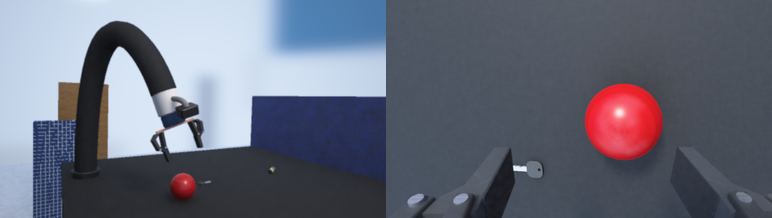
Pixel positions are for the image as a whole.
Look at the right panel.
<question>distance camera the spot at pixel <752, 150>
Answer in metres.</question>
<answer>0.193 m.</answer>
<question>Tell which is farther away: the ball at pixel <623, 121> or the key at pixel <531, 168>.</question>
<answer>The key.</answer>
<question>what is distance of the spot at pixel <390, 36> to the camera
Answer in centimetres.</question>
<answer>29.5 cm.</answer>
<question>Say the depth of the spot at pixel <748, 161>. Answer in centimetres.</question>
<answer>19.5 cm.</answer>
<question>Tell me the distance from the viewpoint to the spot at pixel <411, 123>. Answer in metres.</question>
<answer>0.313 m.</answer>
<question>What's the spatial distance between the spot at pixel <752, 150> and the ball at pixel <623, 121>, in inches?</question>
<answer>5.3 in.</answer>
